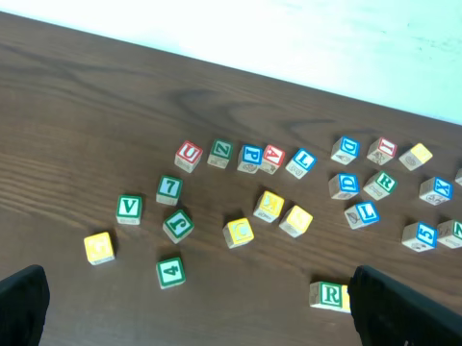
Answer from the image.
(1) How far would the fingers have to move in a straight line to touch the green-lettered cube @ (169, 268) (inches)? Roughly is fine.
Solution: 12
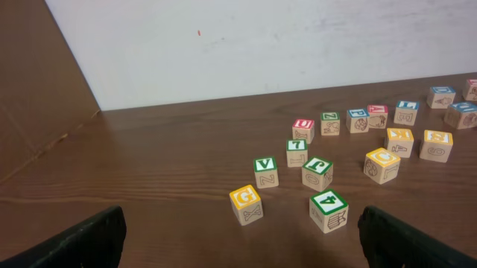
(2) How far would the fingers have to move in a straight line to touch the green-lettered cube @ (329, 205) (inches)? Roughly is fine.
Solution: 8
